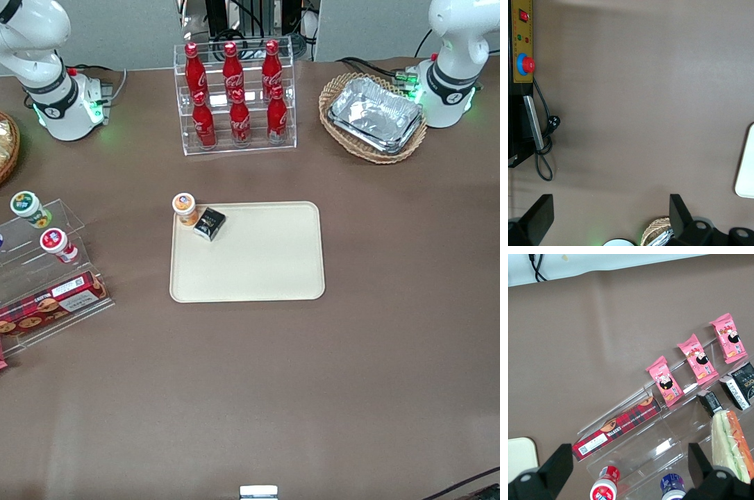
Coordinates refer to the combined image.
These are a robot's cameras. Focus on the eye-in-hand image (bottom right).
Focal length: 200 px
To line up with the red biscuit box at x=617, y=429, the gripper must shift left.
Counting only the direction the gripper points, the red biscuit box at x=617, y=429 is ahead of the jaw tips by 30.2 centimetres.
